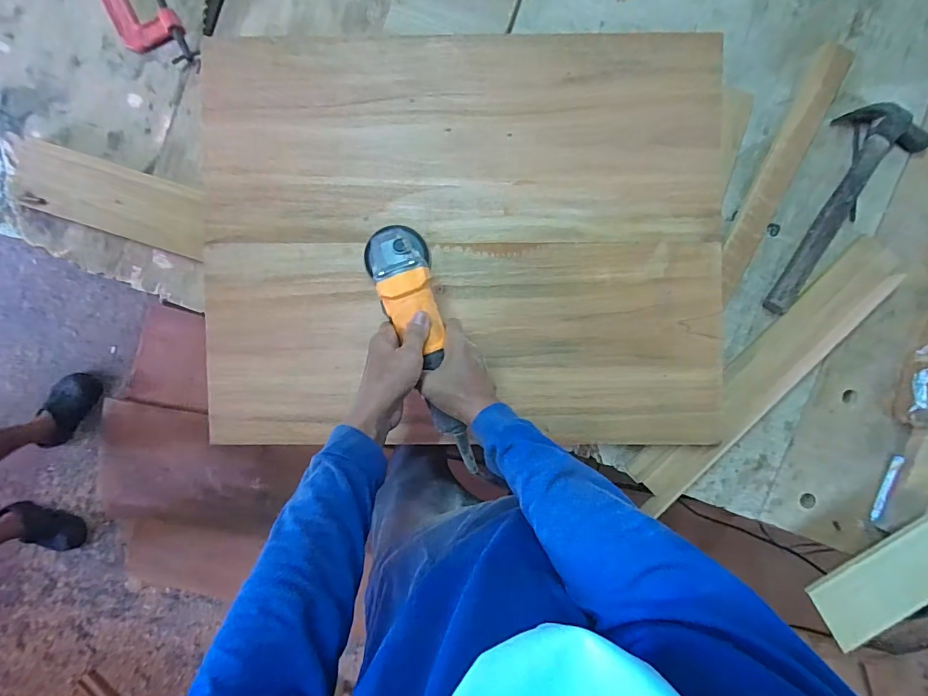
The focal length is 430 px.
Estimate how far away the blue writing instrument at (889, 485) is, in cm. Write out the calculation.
Edges: (899, 455), (871, 522)
Physical span ≈ 11.3 cm
Apparent span = sqrt((899 - 871)^2 + (522 - 455)^2) = 73 px
Depth = focal length * physical span / apparent span = 430 * 11.3 / 73 = 66.6 cm
